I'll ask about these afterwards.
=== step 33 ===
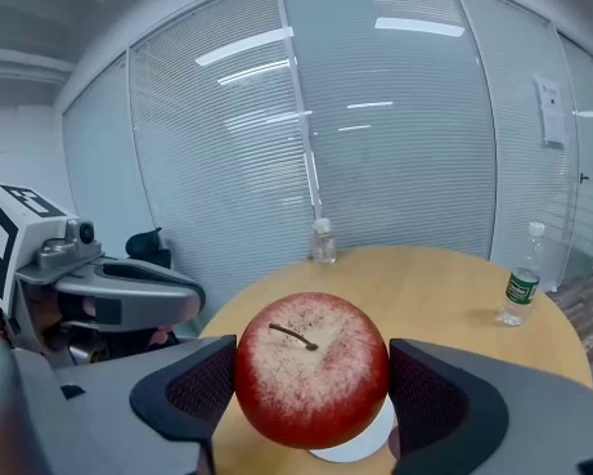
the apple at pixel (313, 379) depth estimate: 58 mm
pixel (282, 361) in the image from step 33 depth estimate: 65 mm
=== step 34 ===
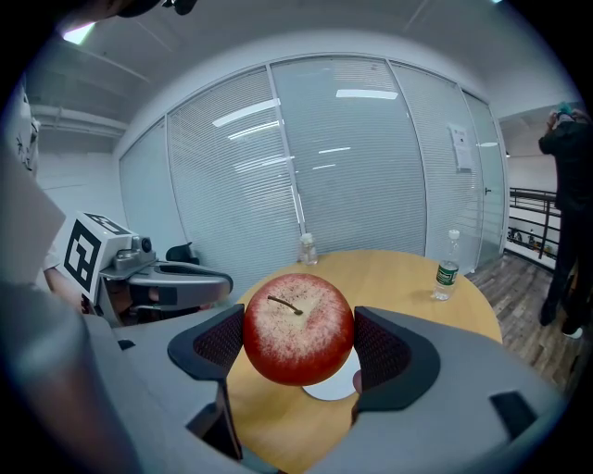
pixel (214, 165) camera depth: 901 mm
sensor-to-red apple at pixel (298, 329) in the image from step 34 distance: 62 mm
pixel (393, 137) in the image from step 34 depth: 792 mm
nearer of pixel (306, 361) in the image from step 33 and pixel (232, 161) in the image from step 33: Pixel (306, 361) in the image from step 33
